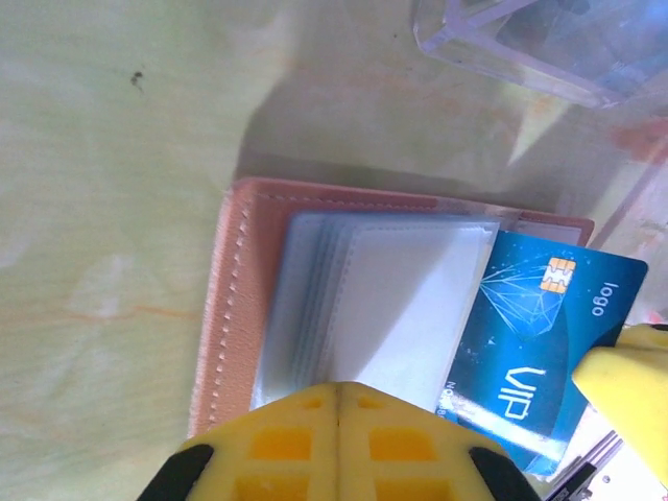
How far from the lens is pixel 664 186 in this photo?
0.241 meters

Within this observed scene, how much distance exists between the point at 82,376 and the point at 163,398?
0.017 metres

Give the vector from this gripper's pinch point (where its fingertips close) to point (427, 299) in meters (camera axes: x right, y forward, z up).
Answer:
(0.023, 0.009, 0.017)

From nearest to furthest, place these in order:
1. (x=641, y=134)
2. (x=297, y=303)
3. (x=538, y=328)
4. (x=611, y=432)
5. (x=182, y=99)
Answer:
(x=182, y=99), (x=297, y=303), (x=538, y=328), (x=641, y=134), (x=611, y=432)

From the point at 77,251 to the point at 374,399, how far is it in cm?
5.9

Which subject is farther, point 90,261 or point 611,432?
point 611,432

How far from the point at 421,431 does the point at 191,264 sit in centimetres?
5.0

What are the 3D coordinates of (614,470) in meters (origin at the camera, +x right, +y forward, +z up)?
(0.445, 0.644, -0.349)

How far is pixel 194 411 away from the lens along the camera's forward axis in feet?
0.286

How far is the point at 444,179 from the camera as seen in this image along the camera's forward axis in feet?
0.364

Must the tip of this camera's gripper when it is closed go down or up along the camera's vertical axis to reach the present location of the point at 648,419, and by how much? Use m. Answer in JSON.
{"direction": "down", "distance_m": 0.019}

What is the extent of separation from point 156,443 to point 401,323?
6.1 cm

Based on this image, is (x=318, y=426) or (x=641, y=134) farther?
(x=641, y=134)

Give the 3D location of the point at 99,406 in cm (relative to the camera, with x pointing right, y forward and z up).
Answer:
(-4.3, 7.5, -2.9)

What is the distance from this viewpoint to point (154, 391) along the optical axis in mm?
81

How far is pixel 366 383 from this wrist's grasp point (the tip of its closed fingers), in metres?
0.010

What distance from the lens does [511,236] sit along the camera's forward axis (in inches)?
4.85

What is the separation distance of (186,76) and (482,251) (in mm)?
87

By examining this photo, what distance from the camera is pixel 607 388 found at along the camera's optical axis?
0.407ft

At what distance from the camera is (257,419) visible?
0.073m

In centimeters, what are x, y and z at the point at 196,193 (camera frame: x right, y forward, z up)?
(-2.4, 7.1, 1.0)

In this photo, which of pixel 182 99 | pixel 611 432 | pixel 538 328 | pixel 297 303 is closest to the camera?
pixel 182 99

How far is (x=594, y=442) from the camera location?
46.2 centimetres

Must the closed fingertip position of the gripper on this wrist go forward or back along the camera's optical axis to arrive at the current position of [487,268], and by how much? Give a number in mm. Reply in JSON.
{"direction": "forward", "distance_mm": 32}

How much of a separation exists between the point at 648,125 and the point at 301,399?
207 millimetres

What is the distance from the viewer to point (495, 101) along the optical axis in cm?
11.2

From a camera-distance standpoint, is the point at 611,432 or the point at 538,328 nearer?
the point at 538,328
